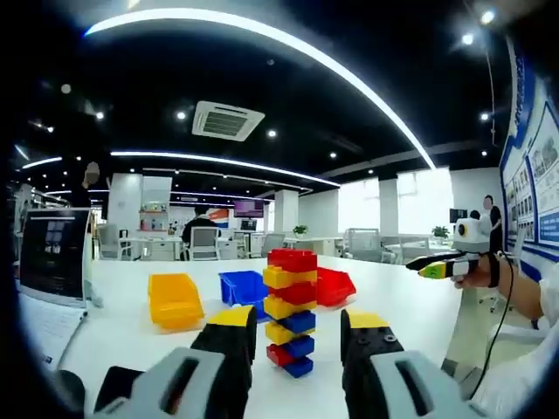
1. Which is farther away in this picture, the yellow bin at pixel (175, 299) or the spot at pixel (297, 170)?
The spot at pixel (297, 170) is further away.
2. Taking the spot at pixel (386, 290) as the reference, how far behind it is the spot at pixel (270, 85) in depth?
About 1.32 m.
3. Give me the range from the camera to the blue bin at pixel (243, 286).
The blue bin at pixel (243, 286) sits about 0.50 m away.
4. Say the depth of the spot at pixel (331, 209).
5.75 m.
